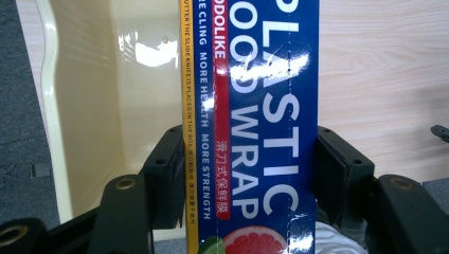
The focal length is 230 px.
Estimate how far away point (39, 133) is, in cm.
101.4
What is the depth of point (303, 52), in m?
0.09
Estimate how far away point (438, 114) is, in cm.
44.3
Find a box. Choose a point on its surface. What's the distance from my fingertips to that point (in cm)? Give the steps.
Where the fingertips would meet: at (245, 140), depth: about 11.2 cm
Box: at (250, 39), depth: about 8.3 cm
Ahead = object depth - fingertip depth = 8.3 - 11.2 = -2.9 cm
Right of the fingertips: about -0.1 cm
Down from the fingertips: about -3.8 cm
Distance = sqrt(ahead^2 + right^2 + down^2) = sqrt((-2.9)^2 + (-0.1)^2 + (-3.8)^2) = 4.8 cm
